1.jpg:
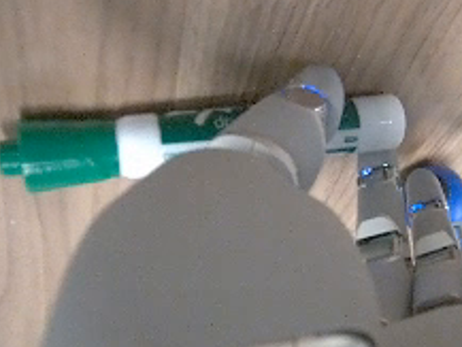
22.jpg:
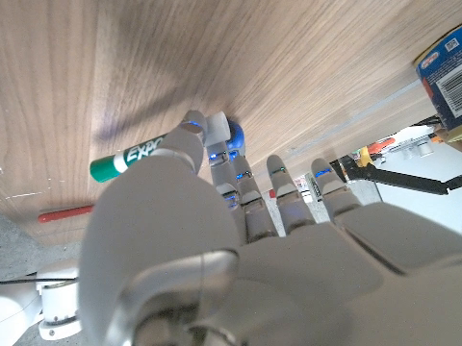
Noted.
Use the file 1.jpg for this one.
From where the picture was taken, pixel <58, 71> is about 111 millimetres away.
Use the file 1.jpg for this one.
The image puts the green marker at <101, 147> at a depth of 120 millimetres.
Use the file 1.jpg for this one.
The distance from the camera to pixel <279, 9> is 107 millimetres.
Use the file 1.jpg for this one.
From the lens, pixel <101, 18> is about 102 millimetres away.
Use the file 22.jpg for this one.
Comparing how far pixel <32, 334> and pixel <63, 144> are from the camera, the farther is pixel <32, 334>.
